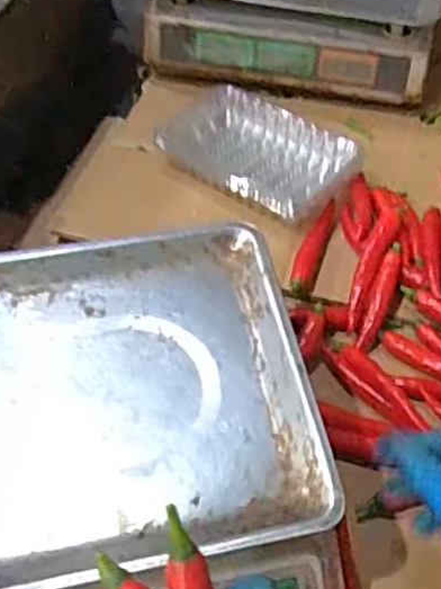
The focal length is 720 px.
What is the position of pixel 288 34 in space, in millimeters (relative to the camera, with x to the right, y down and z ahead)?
(75, -281, 802)

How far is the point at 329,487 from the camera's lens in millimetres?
415

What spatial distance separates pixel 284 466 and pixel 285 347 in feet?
0.265

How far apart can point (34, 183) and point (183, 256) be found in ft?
0.884

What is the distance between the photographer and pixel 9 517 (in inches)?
16.51

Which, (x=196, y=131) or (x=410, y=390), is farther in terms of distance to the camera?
(x=196, y=131)

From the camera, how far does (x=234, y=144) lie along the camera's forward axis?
0.752m

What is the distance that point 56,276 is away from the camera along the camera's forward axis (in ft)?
1.722

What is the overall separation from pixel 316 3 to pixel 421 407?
469 mm

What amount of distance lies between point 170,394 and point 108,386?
40mm

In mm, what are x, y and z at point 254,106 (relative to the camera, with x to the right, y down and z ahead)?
(36, -195, 767)

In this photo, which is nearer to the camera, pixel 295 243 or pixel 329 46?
pixel 295 243

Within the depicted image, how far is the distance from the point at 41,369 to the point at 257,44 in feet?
1.590

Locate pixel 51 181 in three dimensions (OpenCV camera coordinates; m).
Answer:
(-0.171, -0.113, 0.760)

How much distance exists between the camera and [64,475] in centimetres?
43.5

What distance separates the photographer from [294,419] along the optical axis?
1.479ft

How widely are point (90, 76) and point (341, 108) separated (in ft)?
0.893

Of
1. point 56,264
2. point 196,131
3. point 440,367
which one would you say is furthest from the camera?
point 196,131

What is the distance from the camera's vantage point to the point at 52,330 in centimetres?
50.2

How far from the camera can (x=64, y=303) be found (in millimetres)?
516

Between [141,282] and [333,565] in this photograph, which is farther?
[141,282]

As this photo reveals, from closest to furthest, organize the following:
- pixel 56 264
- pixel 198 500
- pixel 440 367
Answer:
pixel 198 500 → pixel 56 264 → pixel 440 367

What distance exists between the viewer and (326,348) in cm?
60.7
